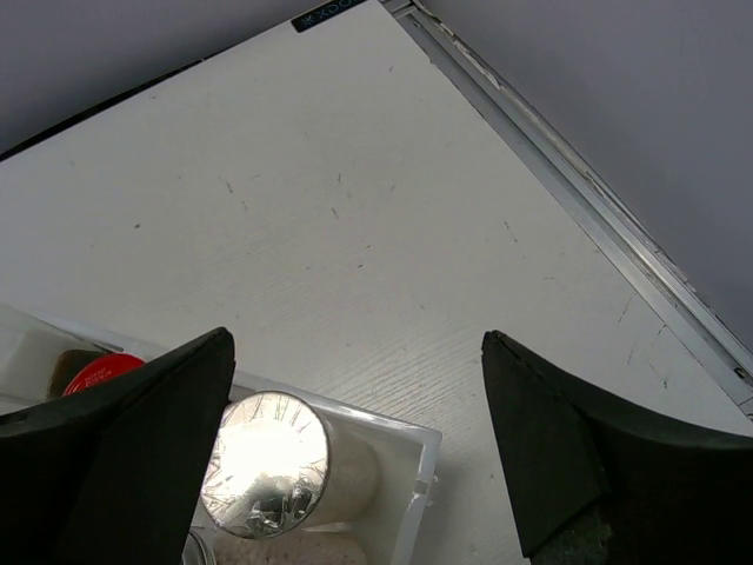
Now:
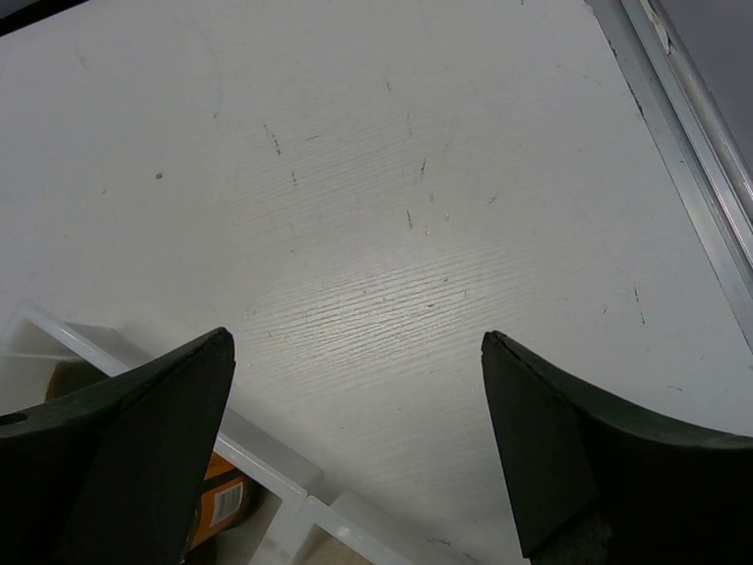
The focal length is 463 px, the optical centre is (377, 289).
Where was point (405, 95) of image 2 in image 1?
[319, 137]
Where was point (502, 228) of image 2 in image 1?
[403, 204]
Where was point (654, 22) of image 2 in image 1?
[486, 74]
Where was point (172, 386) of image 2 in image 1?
on the gripper
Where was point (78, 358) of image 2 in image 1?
[78, 350]
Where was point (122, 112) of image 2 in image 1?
[105, 190]
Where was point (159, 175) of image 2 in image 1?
[137, 226]
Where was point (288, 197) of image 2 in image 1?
[242, 218]
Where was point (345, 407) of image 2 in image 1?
[305, 356]
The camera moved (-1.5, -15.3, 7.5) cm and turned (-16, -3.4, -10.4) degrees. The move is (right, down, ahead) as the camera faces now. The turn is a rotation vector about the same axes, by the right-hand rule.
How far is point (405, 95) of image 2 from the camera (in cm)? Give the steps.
Same point in image 1: (319, 137)
Lens distortion: small
Corrected for the turn = (319, 137) rotated by (16, 3.4, 10.4) degrees = (386, -31)
Shift in y = -31 - 95 = -126 px
Pixels from centre = -31 - 289 = -320 px
Depth = (focal length × move down - pixels from centre × move ahead) / shift = (463 × (-15.3) - (-320) × 7.5) / (-126) = (-7083.9 - (-2400)) / (-126) = -4683.9 / (-126) = 37.2 cm
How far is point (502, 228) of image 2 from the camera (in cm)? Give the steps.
Same point in image 1: (403, 204)
Lens distortion: small
Corrected for the turn = (403, 204) rotated by (16, 3.4, 10.4) degrees = (464, 69)
Shift in y = 69 - 228 = -159 px
Pixels from centre = 69 - 289 = -220 px
Depth = (focal length × move down - pixels from centre × move ahead) / shift = (463 × (-15.3) - (-220) × 7.5) / (-159) = (-7083.9 - (-1650)) / (-159) = -5433.9 / (-159) = 34.2 cm
